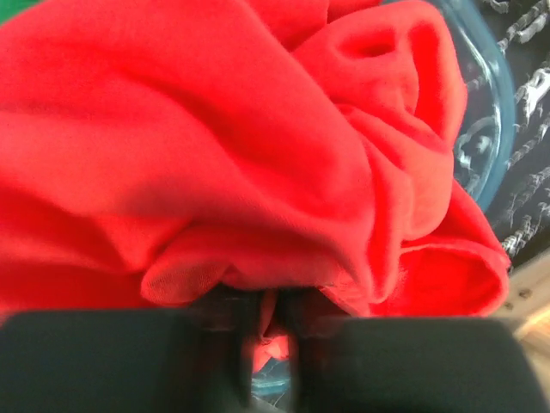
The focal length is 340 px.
<question>How far from the spot at pixel (336,138) is the spot at pixel (391,93) (m)?</question>
<answer>0.045 meters</answer>
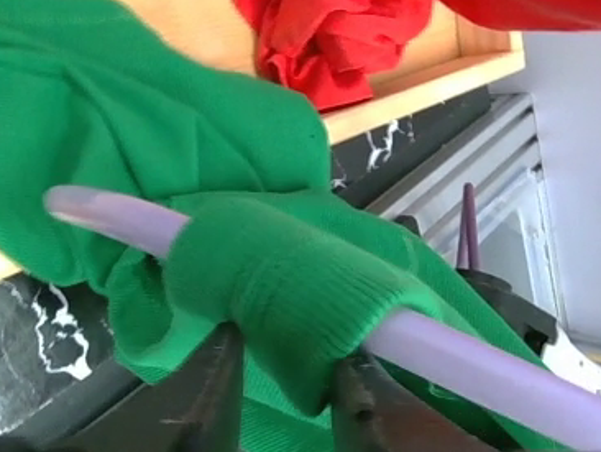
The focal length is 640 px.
<question>How far from the spot at pixel (545,117) is the spot at pixel (480,377) (m)?</question>
<answer>0.559 meters</answer>
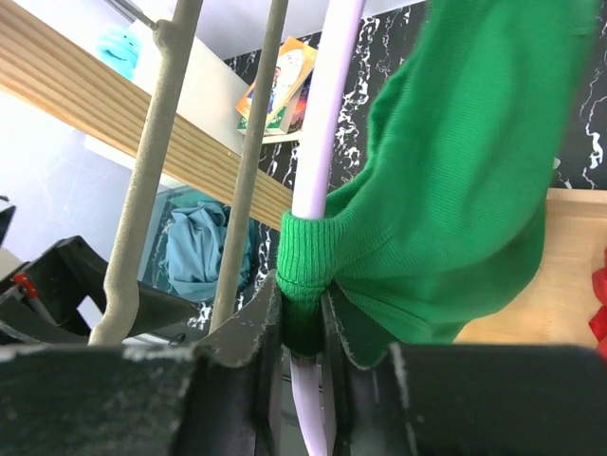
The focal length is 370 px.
<question>How far from the spot at pixel (519,375) is the spot at pixel (67,421) (m)?</question>
<answer>0.038 meters</answer>
